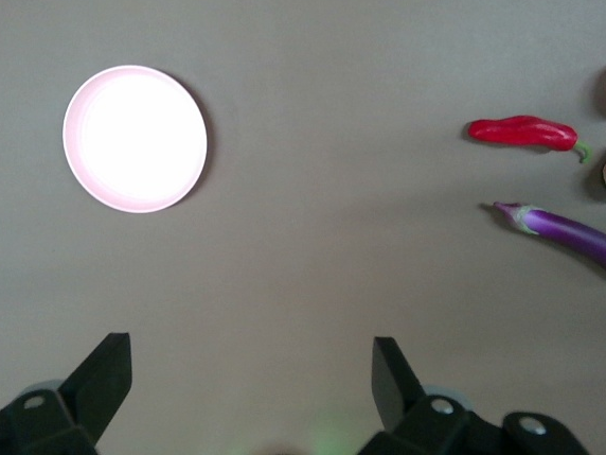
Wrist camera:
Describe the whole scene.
A round, pale pink dish with a bright white center sits at the upper left of a plain gray surface. On the right are a red chili pepper with a green stem and, below it, a purple eggplant that is cut off by the edge of the photo. Two black gripper fingers reach in from the bottom.

How about the chili near (522, 133), does it exceed 0.03 m across? Write 1 for yes and 0 for no.
1

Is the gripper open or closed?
The gripper is open.

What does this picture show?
It shows a robot gripper's view of a gray surface holding a pale pink dish, a red chili pepper and a purple eggplant.

